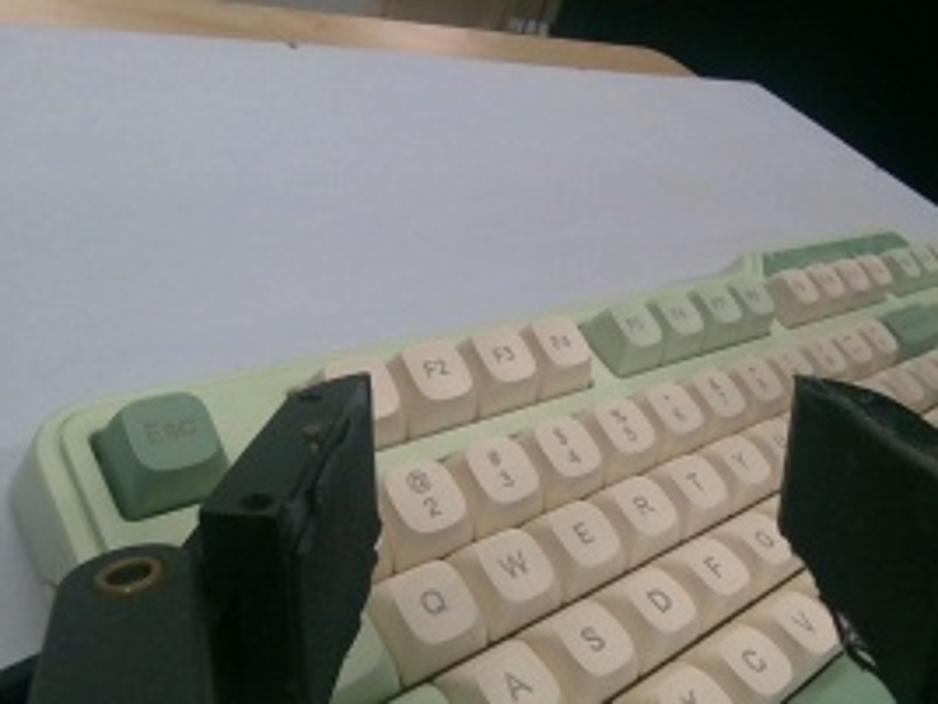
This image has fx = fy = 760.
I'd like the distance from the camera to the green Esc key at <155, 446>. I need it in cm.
~12.6cm
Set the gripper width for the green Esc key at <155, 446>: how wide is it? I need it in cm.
~2.0cm
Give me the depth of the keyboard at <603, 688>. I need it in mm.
~132mm
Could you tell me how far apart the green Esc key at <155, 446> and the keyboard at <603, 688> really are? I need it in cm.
~8.7cm
